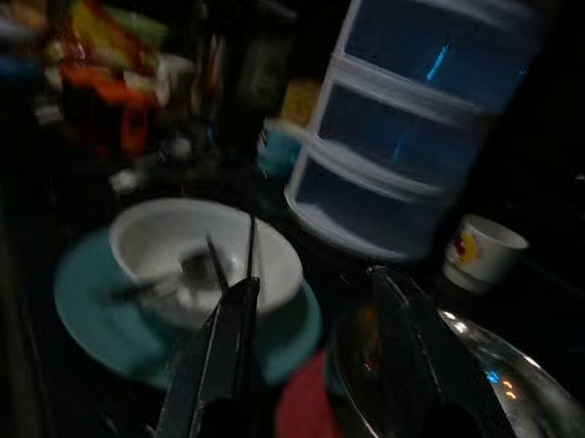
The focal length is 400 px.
Prompt: How much larger is the depth of point (132,105) than that of point (74,275)? Measure in cm.
Response: 27.5 cm

Prompt: Relative to the camera, is point (178,171) farther off than point (151,302)? (Y/N)
Response: Y

Prompt: Tell me the distance between point (178,171) and point (74,275). Measure in cm.
Response: 31.7 cm

Prompt: Point (37,330) vs point (279,214): is the first one nearer the camera? (Y/N)
Response: Y

Prompt: How far away does point (61,310) sit from the point where this was shot? Measure in cm.
Response: 26.4 cm

Prompt: Between point (279,214) and point (37,330), how far is it? Measure in cm.
Response: 35.9 cm

